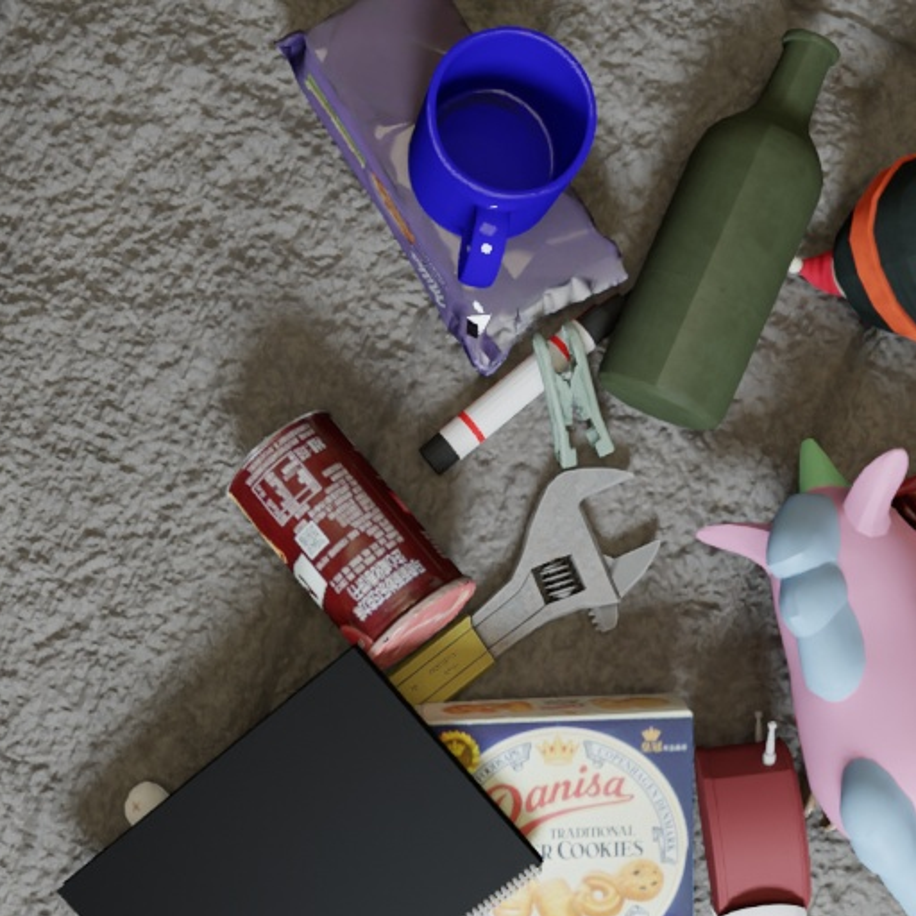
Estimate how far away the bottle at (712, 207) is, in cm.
85.6
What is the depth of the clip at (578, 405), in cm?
86.6
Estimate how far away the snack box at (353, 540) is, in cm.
84.5
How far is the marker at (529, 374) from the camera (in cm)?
88.1
